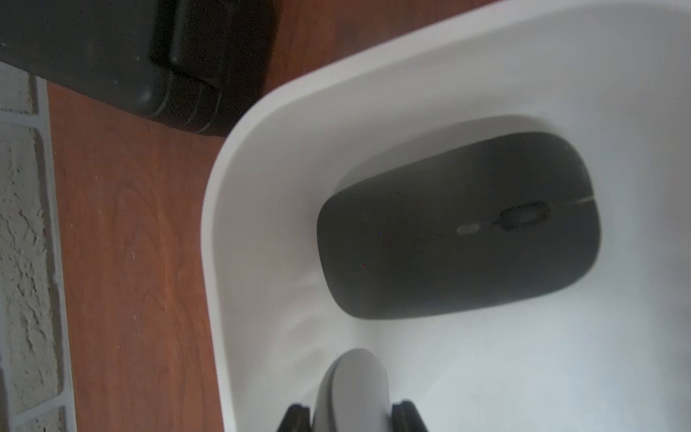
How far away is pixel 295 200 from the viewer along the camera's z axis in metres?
0.16

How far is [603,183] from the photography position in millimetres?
117

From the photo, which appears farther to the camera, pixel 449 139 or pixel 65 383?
pixel 65 383

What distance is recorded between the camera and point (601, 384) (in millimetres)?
124

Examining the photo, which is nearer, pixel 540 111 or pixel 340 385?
pixel 340 385

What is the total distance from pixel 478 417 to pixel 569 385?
39 millimetres

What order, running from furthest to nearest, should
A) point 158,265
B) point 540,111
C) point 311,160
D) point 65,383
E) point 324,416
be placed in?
point 65,383, point 158,265, point 311,160, point 540,111, point 324,416

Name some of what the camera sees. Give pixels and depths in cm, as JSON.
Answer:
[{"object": "black mouse", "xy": [458, 225], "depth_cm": 12.6}]

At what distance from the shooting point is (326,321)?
175mm

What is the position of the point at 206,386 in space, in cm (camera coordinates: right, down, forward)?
(-9.3, 10.7, 22.6)

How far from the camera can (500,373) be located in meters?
0.14

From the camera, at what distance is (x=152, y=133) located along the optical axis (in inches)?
9.30

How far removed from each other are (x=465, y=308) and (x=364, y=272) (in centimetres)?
4.3

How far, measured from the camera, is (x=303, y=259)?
169 millimetres

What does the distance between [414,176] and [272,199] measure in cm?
6.0

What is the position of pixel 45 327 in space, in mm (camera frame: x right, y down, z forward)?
(-308, 108, 351)

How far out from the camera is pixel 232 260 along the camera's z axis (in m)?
0.13

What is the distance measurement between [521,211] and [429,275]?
0.04 metres
